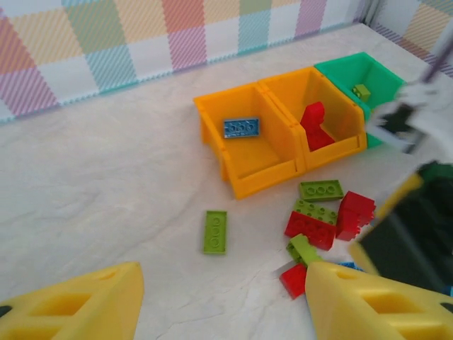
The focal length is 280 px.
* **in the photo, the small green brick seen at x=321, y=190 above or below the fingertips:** Above.
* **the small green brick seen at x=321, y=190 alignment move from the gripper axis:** 156mm right / 147mm down.
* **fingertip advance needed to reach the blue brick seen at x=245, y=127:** 414mm.
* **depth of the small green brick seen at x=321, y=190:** 437mm.
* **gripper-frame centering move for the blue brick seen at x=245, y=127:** 42mm right / 76mm down.
